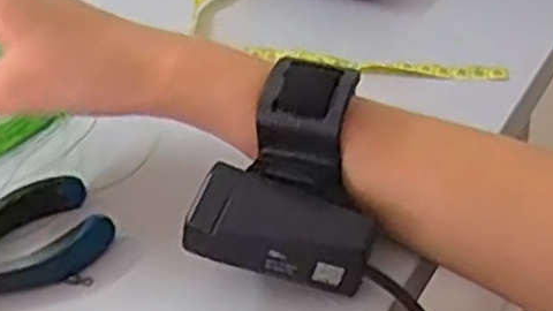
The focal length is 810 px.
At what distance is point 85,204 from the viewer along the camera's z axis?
38.9 centimetres

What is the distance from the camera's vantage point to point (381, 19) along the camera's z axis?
54.3cm

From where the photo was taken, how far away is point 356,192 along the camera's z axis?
32.7 centimetres

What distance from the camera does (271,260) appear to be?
0.316 metres

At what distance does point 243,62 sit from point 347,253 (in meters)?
0.091

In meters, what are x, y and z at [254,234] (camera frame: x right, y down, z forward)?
(-0.008, 0.030, 0.312)

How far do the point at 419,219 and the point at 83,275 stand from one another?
143 mm

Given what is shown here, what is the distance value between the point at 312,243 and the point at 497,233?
0.073m

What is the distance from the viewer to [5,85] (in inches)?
13.11

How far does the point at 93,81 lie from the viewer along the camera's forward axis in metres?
0.339

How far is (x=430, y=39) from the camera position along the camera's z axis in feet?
1.774

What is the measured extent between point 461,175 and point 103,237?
156 mm

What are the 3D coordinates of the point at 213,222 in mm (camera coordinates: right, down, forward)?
(-23, 25, 316)

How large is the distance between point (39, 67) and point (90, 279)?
9.0cm

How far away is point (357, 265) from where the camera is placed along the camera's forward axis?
310mm

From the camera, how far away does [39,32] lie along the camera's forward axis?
0.337 metres

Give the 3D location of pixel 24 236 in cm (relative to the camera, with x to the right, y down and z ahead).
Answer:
(-10.8, 3.5, 37.7)
